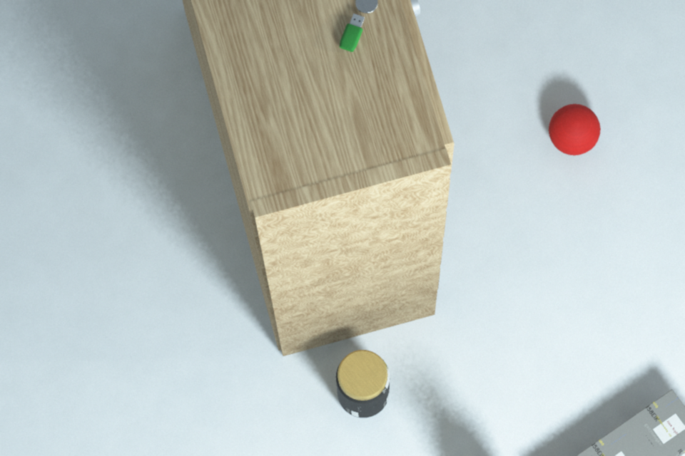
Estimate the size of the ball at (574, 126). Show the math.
Physical size ≈ 6.6 cm
Edges: (574, 103), (574, 154)
Size in pixels = 154 − 103 = 51 px
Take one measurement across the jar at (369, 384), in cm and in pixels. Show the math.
Physical size ≈ 6.4 cm
Edges: (336, 384), (389, 384)
Size in pixels = 389 − 336 = 53 px
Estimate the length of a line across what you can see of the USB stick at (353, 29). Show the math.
Physical size ≈ 3.8 cm
Edges: (346, 49), (359, 15)
Size in pixels = √((359 − 346)² + (49 − 15)²) = 36 px
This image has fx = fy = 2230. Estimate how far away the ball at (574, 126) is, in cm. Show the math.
Depth = focal length × physical size / size in pixels = 2230 × 6.6 / 51 = 288.6 cm
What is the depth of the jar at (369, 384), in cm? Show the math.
Depth = focal length × physical size / size in pixels = 2230 × 6.4 / 53 = 269.3 cm
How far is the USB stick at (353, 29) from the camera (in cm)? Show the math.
Depth = focal length × physical size / size in pixels = 2230 × 3.8 / 36 = 235.4 cm
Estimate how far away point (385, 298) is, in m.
2.676
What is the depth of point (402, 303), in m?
2.723
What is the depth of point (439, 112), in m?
2.234
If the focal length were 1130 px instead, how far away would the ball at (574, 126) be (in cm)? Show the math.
Depth = focal length × physical size / size in pixels = 1130 × 6.6 / 51 = 146.2 cm
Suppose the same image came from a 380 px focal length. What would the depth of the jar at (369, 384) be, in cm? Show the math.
Depth = focal length × physical size / size in pixels = 380 × 6.4 / 53 = 45.9 cm
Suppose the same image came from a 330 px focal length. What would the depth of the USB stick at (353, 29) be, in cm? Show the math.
Depth = focal length × physical size / size in pixels = 330 × 3.8 / 36 = 34.8 cm
